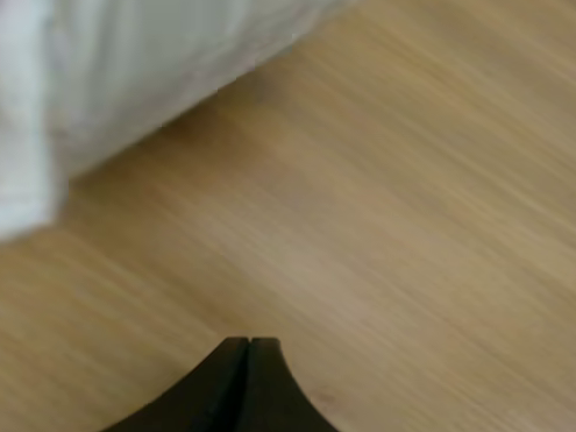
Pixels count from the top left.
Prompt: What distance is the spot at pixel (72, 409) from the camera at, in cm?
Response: approx. 13.5 centimetres

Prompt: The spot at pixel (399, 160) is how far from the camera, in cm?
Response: approx. 23.6 centimetres

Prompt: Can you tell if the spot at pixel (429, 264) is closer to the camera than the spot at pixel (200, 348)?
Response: no

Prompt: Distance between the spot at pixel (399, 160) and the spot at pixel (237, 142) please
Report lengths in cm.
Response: approx. 8.6 centimetres

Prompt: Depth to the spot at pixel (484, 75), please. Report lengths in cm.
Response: approx. 30.5 centimetres

